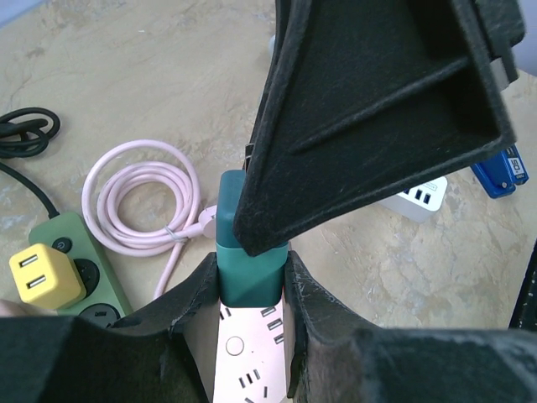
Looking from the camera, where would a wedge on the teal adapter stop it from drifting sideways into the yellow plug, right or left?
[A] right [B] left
B
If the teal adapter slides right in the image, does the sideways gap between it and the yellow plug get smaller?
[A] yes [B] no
B
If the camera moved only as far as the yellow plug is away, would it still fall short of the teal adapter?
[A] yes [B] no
B
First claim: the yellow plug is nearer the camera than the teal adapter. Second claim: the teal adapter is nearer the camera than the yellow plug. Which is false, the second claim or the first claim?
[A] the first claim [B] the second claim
A
